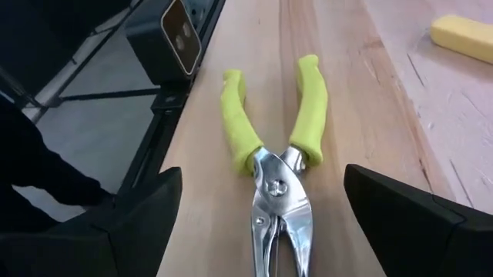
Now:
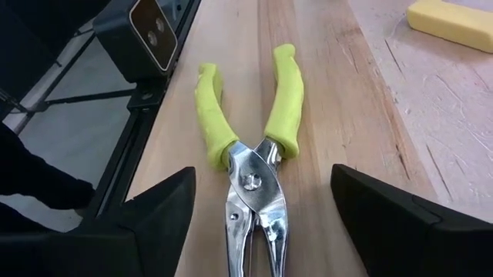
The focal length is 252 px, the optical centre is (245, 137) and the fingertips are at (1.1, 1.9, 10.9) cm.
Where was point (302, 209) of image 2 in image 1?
[327, 215]
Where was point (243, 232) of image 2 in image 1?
[269, 237]
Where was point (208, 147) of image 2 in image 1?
[234, 152]
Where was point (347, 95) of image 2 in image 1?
[369, 107]
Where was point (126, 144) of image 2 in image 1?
[150, 144]
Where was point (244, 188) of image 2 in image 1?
[270, 193]
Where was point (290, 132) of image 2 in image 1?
[315, 141]
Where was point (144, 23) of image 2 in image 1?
[172, 28]
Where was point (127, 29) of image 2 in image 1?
[159, 33]
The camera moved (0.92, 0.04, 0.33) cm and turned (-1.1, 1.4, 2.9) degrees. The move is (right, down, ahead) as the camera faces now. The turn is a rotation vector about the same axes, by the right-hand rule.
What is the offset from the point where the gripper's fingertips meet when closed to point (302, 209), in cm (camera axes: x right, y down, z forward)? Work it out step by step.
Same point in image 1: (327, 215)
Lens distortion: small
With the camera's turn undone = (327, 215) rotated by (1.1, -1.4, -2.9) degrees = (323, 205)
Shift in x = 323 - 302 = 21 px
Pixels from centre = 323 - 245 = 78 px
Depth = (focal length · move right - pixels from centre · move ahead) / shift = (252 · 0.92 - 78 · 0.33) / 21 = (231.84 - 25.74) / 21 = 206.1 / 21 = 9.8 cm
Right of the camera = (x - centre x) · depth / focal length = (302 - 245) · 9.8 / 252 = 2.2 cm
Down from the camera = (y - centre y) · depth / focal length = (209 - 137) · 9.8 / 252 = 2.8 cm
From the fingertips = (right, down, depth) - fingertips = (2.2, 2.8, 9.8) - (1.1, 1.9, 10.9) = (1.1, 0.9, -1.1) cm
Is that point where the fingertips would close? yes
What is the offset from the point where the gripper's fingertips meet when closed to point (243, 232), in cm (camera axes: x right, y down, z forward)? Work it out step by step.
Same point in image 1: (269, 237)
Lens distortion: small
With the camera's turn undone = (269, 237) rotated by (1.1, -1.4, -2.9) degrees = (268, 230)
Shift in x = 268 - 243 = 25 px
Pixels from centre = 268 - 245 = 23 px
Depth = (focal length · move right - pixels from centre · move ahead) / shift = (252 · 0.92 - 23 · 0.33) / 25 = (231.84 - 7.59) / 25 = 224.25 / 25 = 9.0 cm
Right of the camera = (x - centre x) · depth / focal length = (243 - 245) · 9.0 / 252 = -0.1 cm
Down from the camera = (y - centre y) · depth / focal length = (232 - 137) · 9.0 / 252 = 3.4 cm
From the fingertips = (right, down, depth) - fingertips = (-0.1, 3.4, 9.0) - (1.1, 1.9, 10.9) = (-1.2, 1.5, -1.9) cm
Is that point where the fingertips would close? yes
